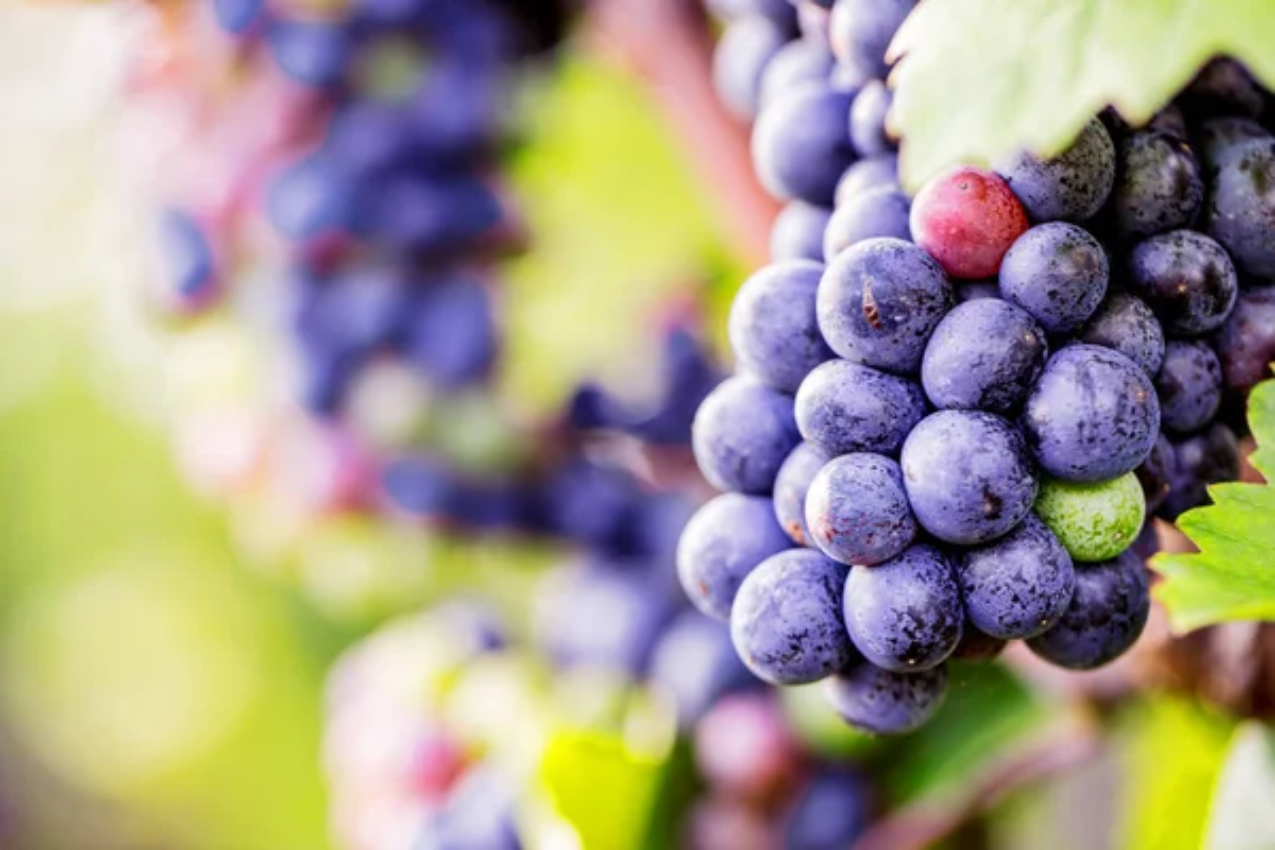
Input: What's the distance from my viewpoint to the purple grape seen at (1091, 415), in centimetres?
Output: 21.2 cm
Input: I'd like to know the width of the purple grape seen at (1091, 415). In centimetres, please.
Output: 1.4 cm
